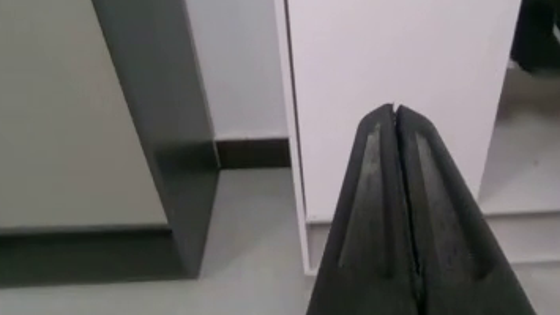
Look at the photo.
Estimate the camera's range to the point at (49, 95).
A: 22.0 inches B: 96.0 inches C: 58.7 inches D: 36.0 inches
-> A
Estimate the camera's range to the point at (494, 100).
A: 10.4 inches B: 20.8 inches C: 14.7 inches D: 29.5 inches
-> B
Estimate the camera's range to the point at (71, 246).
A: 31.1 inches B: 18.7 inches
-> A
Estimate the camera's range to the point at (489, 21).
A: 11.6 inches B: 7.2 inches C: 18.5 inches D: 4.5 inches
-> C
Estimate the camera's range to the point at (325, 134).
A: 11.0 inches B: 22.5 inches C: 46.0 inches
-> B
